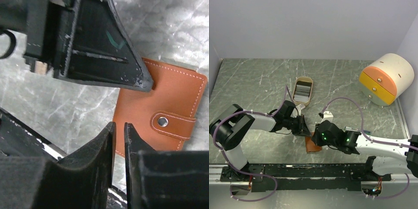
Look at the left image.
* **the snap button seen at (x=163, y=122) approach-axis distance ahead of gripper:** 2.3 centimetres.
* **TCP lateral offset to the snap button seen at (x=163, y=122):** 4.0 centimetres to the right.
